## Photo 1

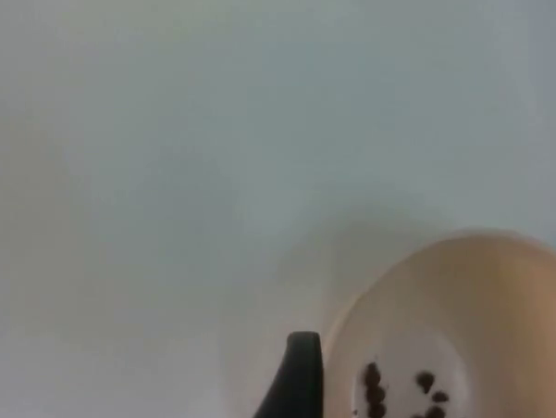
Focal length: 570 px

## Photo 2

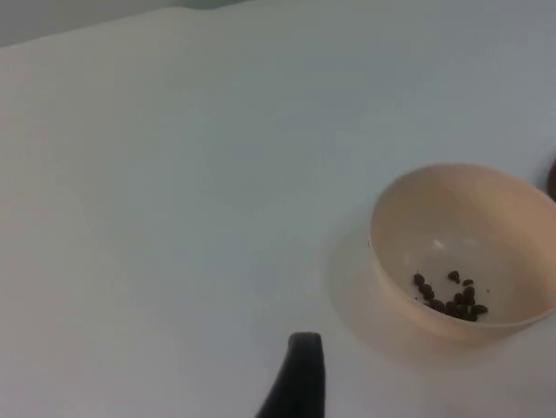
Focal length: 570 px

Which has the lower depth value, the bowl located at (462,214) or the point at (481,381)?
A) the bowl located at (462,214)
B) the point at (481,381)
B

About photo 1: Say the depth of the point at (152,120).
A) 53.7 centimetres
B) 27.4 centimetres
B

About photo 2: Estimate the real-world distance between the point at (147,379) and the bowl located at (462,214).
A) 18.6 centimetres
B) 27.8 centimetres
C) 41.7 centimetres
B

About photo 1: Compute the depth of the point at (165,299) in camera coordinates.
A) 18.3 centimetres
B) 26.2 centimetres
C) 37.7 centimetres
B

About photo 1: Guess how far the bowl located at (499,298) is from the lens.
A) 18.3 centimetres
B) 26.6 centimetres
B

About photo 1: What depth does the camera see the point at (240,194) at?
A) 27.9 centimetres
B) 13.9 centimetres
A

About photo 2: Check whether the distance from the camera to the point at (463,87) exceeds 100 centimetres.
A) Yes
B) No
B

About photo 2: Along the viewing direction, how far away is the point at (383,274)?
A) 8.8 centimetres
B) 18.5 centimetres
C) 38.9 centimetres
C

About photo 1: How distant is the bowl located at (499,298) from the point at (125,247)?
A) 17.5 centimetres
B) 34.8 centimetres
A

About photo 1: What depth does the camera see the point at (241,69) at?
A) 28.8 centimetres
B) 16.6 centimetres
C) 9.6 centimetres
A

